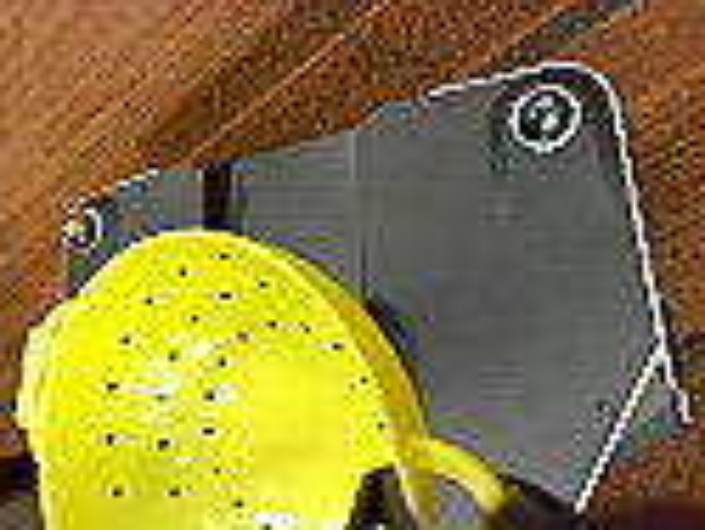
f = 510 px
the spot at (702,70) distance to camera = 60 centimeters
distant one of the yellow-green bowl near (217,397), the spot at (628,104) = the spot at (628,104)
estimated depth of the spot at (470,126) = 45 centimeters
